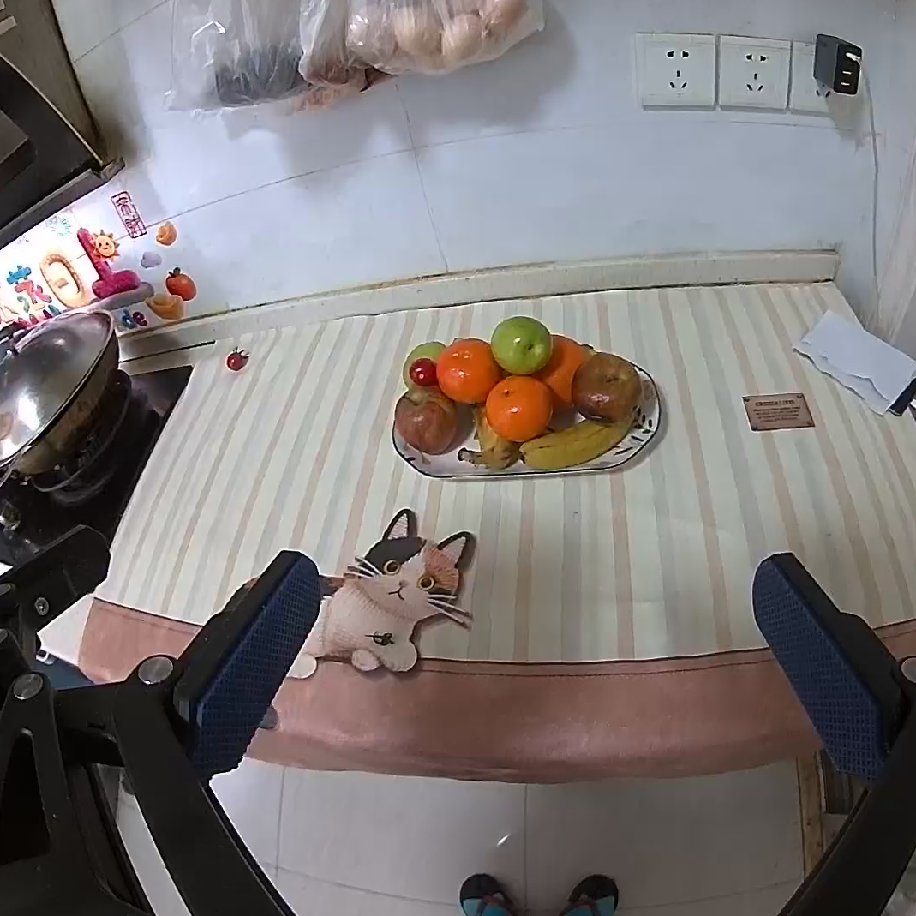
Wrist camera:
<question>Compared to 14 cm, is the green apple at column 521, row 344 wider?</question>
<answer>No.</answer>
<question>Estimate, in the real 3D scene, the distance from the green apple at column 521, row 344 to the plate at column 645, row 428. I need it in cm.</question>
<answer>14.9</answer>
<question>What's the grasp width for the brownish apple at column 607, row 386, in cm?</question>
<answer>6.1</answer>
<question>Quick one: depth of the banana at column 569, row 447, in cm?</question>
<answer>48.3</answer>
